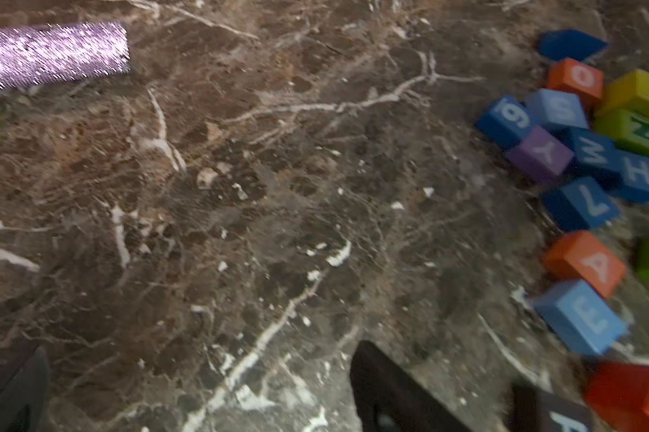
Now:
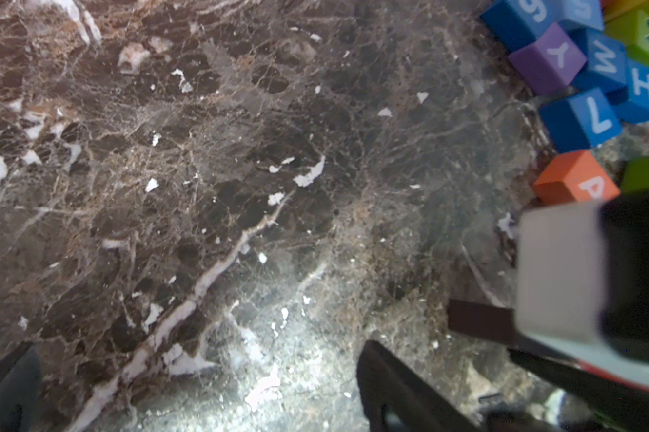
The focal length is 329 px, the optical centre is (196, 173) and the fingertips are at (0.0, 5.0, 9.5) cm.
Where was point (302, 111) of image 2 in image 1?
[329, 208]
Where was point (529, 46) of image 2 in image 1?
[517, 147]
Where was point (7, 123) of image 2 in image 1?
[129, 226]
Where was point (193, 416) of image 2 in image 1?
out of view
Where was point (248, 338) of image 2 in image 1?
[300, 384]
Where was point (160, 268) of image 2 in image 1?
[231, 327]
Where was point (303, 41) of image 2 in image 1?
[326, 156]
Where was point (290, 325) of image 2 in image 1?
[332, 376]
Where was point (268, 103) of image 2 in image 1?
[303, 204]
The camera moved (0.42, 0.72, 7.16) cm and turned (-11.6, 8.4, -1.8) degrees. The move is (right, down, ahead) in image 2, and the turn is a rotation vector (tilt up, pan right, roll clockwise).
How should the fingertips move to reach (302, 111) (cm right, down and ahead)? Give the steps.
Match in image 1: (329, 208)
Lens distortion: small, but non-square pixels can throw off triangulation
Depth by eye: about 16.8 cm
Right of the camera: about 5.4 cm
Down from the camera: about -3.0 cm
Offset = (right, down, depth) - fingertips = (5.4, -3.0, 16.8) - (0.0, 5.0, 9.5) = (5.4, -8.0, 7.3) cm
If I closed now, would that point be between the fingertips? no
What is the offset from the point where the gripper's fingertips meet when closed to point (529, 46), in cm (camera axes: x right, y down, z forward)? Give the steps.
Match in image 1: (517, 147)
Lens distortion: small
Without the rotation = (517, 147) rotated by (11.6, -8.4, 1.8) degrees = (444, 94)
Shift in x = 444 - 529 = -85 px
Pixels from centre = 444 - 196 = 248 px
Depth = (focal length * move right - pixels from centre * move ahead) / shift = (329 * 0.42 - 248 * 7.16) / (-85) = (138.18 - 1775.68) / (-85) = -1637.5 / (-85) = 19.3 cm
Right of the camera: about 19.6 cm
Down from the camera: about -7.0 cm
Offset = (right, down, depth) - fingertips = (19.6, -7.0, 19.3) - (0.0, 5.0, 9.5) = (19.6, -12.0, 9.8) cm
If I closed now, would that point be between the fingertips? no
